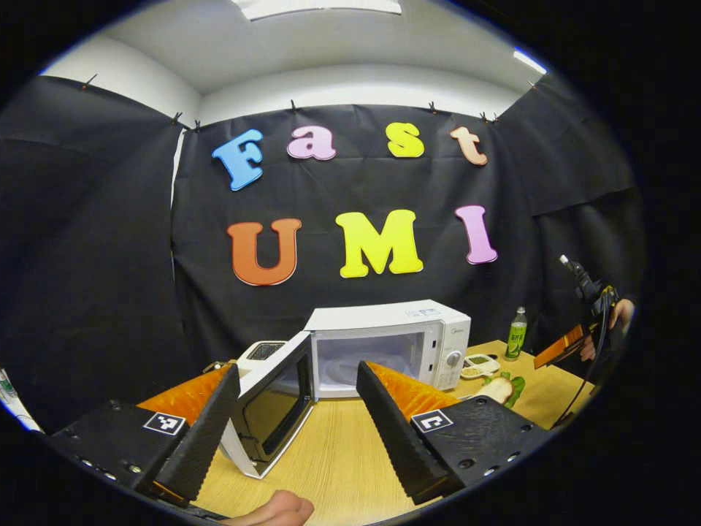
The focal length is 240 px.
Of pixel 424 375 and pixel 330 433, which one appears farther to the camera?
pixel 424 375

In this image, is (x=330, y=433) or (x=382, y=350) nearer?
(x=330, y=433)

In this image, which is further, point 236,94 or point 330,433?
point 236,94

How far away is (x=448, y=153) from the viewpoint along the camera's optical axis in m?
0.986

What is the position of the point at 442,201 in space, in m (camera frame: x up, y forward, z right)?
(0.307, 0.960, 0.424)

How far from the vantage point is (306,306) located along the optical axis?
88.5 cm

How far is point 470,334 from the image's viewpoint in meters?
0.889

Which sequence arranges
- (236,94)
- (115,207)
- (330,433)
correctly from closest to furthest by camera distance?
(330,433), (115,207), (236,94)

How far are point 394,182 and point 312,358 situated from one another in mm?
846

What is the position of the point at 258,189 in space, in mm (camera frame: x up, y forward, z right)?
(364, 902, -380)

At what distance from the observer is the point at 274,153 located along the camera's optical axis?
920 millimetres

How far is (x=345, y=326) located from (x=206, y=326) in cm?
70.7

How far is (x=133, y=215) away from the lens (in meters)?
0.569

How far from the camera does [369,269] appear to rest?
92.6 cm

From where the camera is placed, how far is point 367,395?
121 mm

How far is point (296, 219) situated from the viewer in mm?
911

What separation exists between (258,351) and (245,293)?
407 mm

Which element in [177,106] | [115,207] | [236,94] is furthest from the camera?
[236,94]

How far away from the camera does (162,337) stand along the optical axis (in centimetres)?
64.7

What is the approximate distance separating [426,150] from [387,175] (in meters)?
0.292

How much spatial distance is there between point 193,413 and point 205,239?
3.149 feet

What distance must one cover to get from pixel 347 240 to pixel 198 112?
1327mm

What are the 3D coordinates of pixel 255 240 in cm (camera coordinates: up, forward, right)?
(10.4, 87.8, -38.0)
